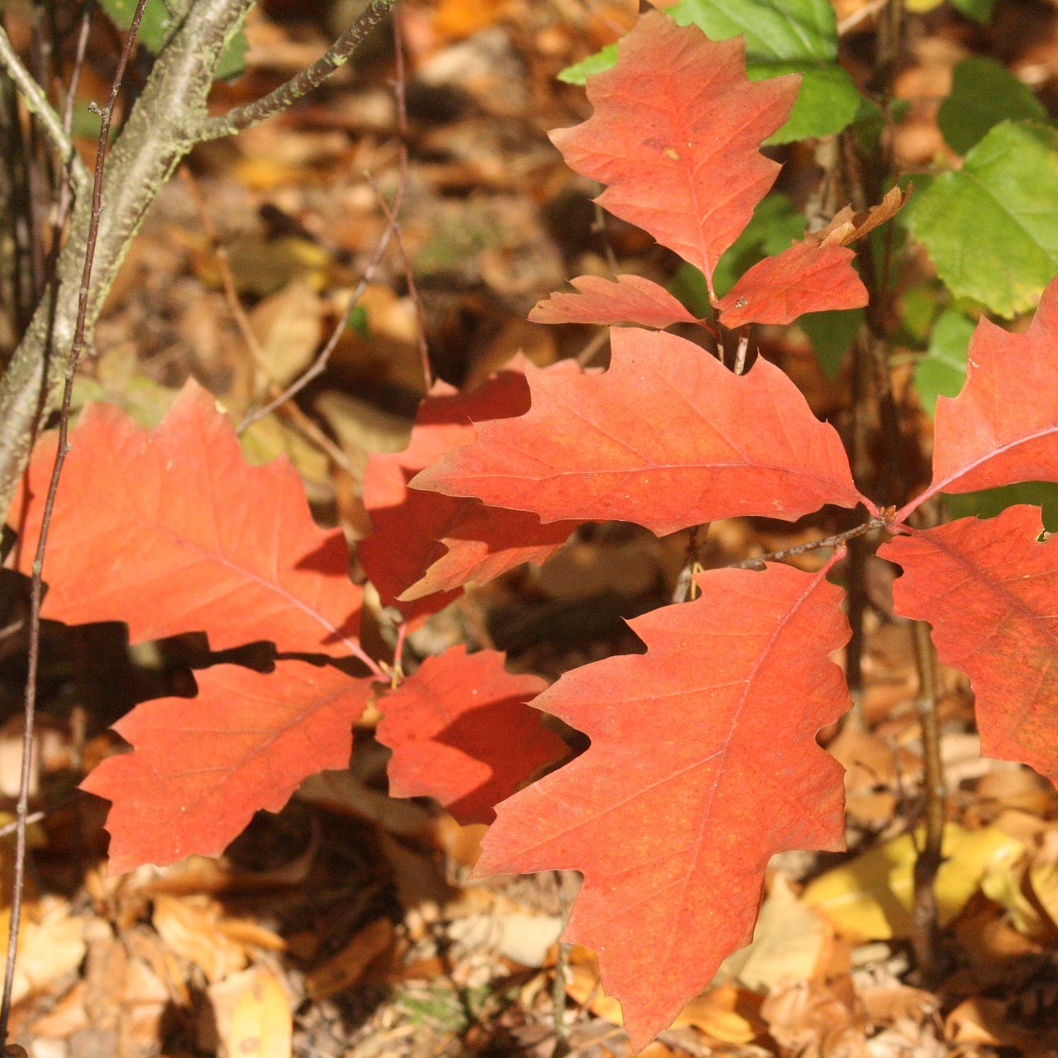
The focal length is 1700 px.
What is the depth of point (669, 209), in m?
0.400
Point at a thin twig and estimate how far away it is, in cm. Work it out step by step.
Pixel: (933, 807)
Edge pixels: (924, 624), (930, 982)
Apparent size = √((930 − 924)² + (982 − 624)²) = 358 px
Physical size ≈ 10.6 cm
Depth = focal length × physical size / apparent size = 1700 × 10.6 / 358 = 50.3 cm
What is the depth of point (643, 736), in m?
0.356
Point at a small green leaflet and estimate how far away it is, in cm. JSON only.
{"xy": [1021, 219], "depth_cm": 47.5}
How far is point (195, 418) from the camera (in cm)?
44.6
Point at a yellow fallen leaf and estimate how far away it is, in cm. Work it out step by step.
Pixel: (893, 884)
Edge pixels: (807, 903), (1022, 844)
Apparent size = √((1022 − 807)² + (903 − 844)²) = 223 px
Physical size ≈ 7.2 cm
Depth = focal length × physical size / apparent size = 1700 × 7.2 / 223 = 54.9 cm
